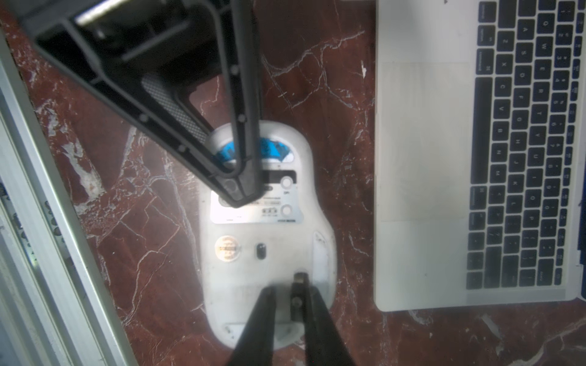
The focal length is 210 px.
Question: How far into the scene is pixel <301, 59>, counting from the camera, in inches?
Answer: approx. 8 inches

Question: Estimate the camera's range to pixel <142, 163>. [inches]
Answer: approx. 8 inches

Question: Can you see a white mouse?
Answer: yes

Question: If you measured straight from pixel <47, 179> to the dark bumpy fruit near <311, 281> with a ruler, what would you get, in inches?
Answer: No dark bumpy fruit in view, so I can't say.

